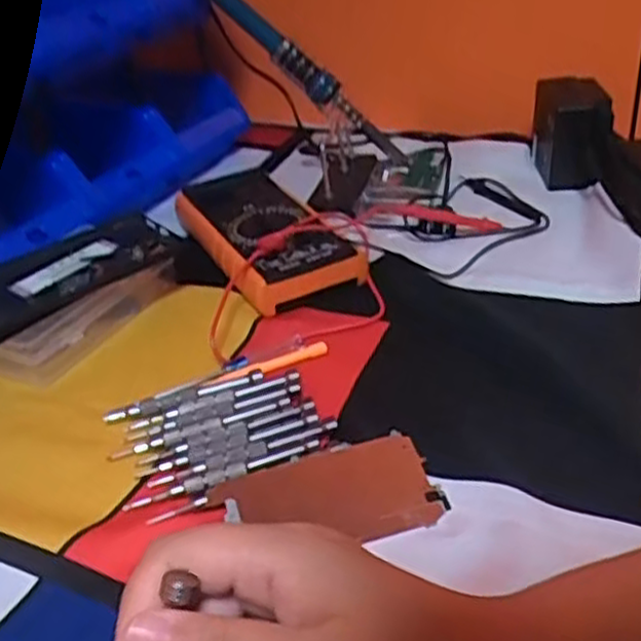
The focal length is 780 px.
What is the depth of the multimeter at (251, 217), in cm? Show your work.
Endpoints: (177, 195), (365, 276)
Physical size ≈ 15.7 cm
Apparent size = √((365 − 177)² + (276 − 195)²) = 205 px
Distance = focal length × physical size / apparent size = 780 × 15.7 / 205 = 59.7 cm
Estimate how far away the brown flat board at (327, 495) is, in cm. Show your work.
Endpoints: (206, 506), (419, 456)
Physical size ≈ 11.0 cm
Apparent size = √((419 − 206)² + (506 − 456)²) = 219 px
Distance = focal length × physical size / apparent size = 780 × 11.0 / 219 = 39.2 cm
